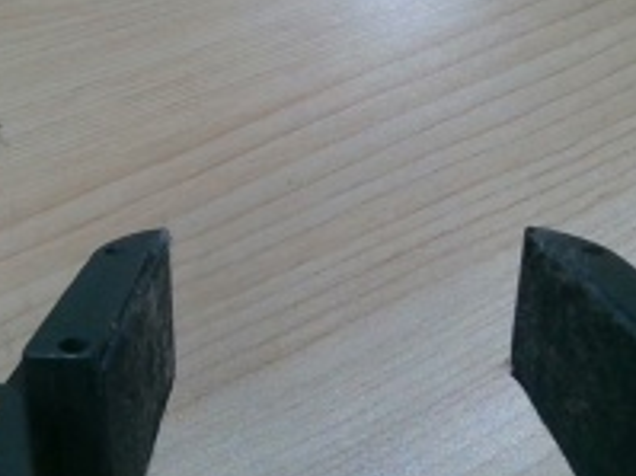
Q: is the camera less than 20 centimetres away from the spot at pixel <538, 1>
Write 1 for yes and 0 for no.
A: 0
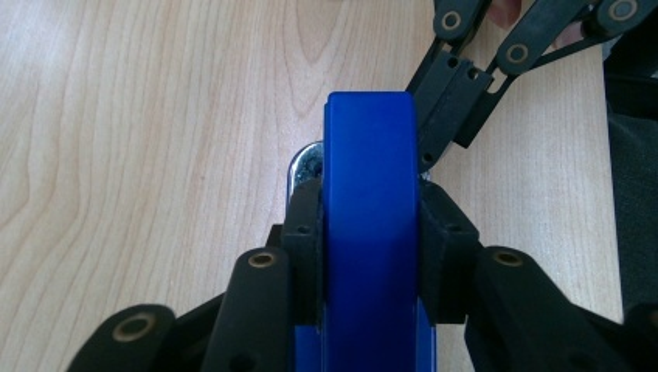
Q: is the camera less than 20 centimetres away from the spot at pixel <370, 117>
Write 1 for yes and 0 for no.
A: 1
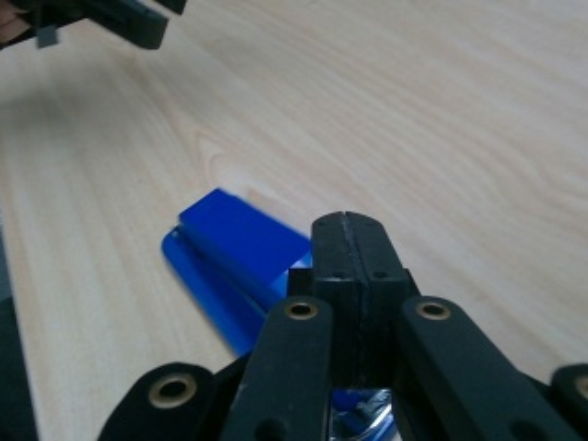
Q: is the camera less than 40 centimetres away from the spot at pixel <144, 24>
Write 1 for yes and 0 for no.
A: 1
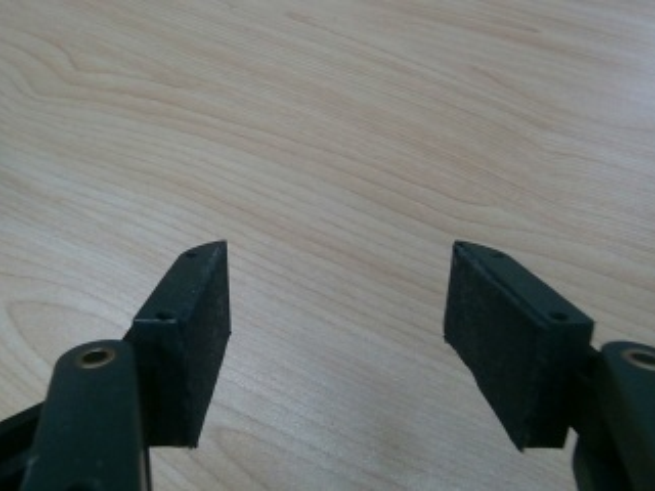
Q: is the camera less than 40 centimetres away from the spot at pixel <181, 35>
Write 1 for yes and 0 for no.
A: 1
